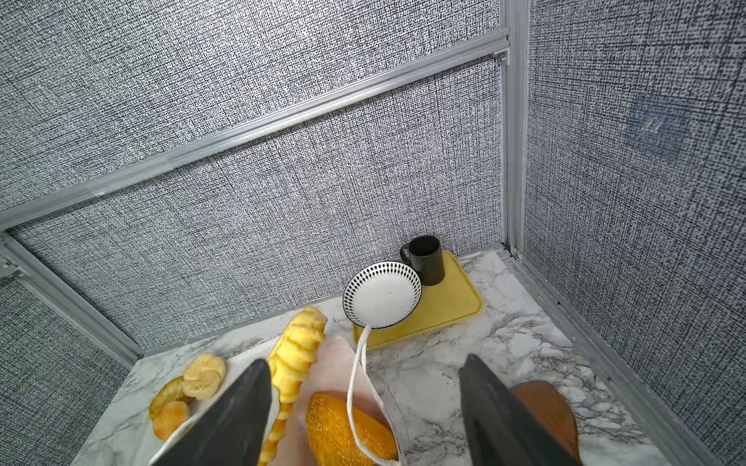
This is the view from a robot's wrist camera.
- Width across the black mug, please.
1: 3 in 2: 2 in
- 1
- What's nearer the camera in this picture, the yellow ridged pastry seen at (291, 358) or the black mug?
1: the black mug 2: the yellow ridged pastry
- 2
